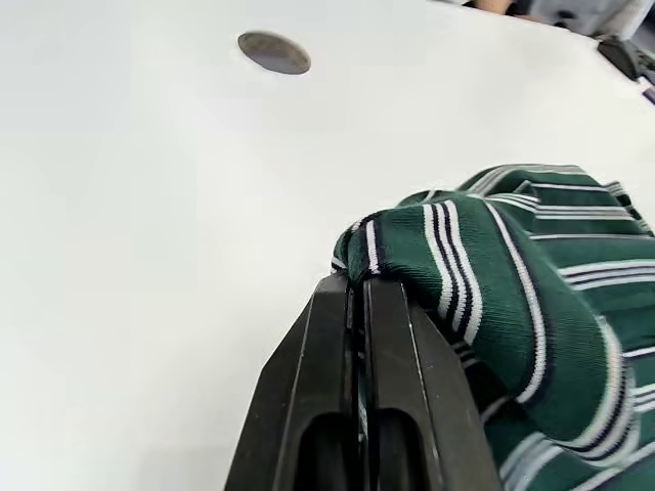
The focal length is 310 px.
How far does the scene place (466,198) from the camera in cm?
9.7

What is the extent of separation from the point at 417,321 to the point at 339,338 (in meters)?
0.02

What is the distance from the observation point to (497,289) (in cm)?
7.8

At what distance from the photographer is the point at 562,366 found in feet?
0.24

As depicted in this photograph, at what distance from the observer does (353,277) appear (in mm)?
81

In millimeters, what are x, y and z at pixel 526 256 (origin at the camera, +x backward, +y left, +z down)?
(-87, -54, -1)

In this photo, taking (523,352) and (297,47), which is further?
(297,47)

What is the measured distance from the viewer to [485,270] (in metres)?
0.08

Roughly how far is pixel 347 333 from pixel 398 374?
14mm

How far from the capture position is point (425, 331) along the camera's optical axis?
6.5 cm

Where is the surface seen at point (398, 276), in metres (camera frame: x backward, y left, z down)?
(-0.076, -0.016, 0.004)

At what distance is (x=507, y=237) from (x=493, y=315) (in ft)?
0.09

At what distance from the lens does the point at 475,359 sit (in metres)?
0.08

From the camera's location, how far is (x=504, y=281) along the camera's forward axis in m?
0.08

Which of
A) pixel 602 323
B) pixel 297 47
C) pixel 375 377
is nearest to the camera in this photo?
pixel 375 377

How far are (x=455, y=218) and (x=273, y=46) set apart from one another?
260 millimetres

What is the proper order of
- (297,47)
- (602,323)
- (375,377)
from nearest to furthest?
(375,377) < (602,323) < (297,47)

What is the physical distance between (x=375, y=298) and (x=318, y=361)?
0.067ft

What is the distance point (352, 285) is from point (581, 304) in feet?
0.20

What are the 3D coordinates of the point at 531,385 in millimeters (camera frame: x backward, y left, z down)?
(-74, -47, 30)

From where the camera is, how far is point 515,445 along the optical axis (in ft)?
0.28

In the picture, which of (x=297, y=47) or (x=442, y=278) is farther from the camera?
(x=297, y=47)

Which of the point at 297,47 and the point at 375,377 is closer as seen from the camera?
the point at 375,377
